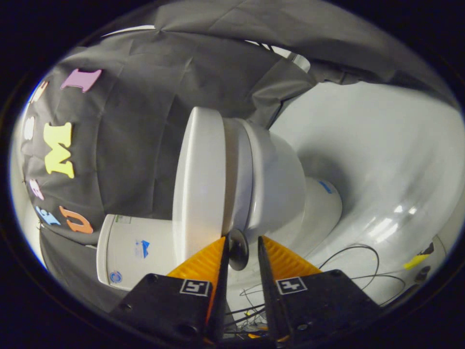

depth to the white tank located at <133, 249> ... 0.39 meters
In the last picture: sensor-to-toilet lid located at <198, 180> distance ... 0.12 meters
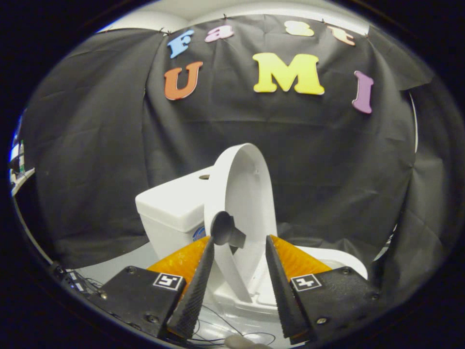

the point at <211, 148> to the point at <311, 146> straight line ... 0.59 meters
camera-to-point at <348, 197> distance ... 0.69 meters
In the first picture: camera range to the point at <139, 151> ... 0.79 meters
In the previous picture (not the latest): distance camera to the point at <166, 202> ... 1.09 meters
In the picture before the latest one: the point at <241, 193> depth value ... 0.13 meters
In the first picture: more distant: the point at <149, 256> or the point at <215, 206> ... the point at <149, 256>
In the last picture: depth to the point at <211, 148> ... 0.95 meters
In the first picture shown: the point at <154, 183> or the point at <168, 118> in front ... the point at <168, 118>
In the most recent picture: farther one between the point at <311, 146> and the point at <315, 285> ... the point at <311, 146>
